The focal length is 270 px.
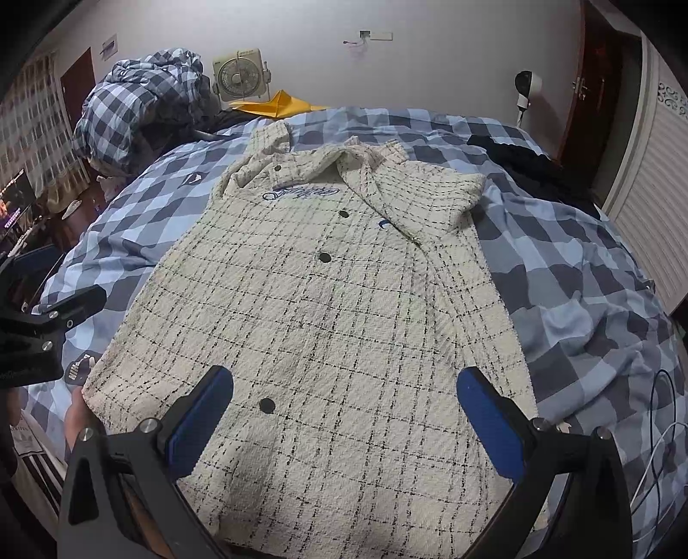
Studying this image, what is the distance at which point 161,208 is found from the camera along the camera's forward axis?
1.591 feet

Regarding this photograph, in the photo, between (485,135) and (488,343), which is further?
(485,135)

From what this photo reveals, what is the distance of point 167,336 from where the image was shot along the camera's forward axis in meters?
0.274

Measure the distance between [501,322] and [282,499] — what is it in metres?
0.281

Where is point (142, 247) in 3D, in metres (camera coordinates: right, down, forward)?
(-0.362, -0.084, 0.367)

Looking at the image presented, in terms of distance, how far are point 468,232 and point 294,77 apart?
1.989m

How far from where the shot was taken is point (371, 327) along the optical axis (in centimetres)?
27.7

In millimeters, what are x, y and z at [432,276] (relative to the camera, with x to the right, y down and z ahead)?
(111, -22, 326)

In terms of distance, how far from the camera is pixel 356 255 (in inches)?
13.42

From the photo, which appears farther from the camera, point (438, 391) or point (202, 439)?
point (438, 391)

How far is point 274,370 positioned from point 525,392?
0.258m

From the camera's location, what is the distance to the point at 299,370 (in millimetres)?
248

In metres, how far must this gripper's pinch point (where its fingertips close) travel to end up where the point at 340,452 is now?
0.121

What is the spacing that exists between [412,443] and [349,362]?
0.327 feet

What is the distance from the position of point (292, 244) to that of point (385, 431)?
262 mm

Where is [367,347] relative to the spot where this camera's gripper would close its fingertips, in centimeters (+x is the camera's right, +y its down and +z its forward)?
(2.1, 1.7, 13.5)

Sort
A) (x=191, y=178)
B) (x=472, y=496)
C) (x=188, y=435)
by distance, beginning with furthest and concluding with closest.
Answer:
(x=191, y=178) → (x=472, y=496) → (x=188, y=435)

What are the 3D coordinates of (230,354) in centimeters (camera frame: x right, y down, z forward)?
(-12.4, 6.6, 26.3)

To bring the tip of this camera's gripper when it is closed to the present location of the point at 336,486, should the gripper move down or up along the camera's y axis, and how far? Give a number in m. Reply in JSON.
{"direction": "down", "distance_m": 0.123}

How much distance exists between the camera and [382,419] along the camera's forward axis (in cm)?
21.6

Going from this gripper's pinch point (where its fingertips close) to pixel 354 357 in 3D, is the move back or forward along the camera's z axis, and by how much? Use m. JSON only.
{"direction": "forward", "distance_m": 0.128}

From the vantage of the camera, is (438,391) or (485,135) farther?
(485,135)

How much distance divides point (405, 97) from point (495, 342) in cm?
207.4

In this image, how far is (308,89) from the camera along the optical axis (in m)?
1.573

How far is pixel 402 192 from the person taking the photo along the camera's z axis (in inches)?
17.23

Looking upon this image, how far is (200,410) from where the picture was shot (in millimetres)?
75

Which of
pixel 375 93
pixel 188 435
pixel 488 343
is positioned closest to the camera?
pixel 188 435
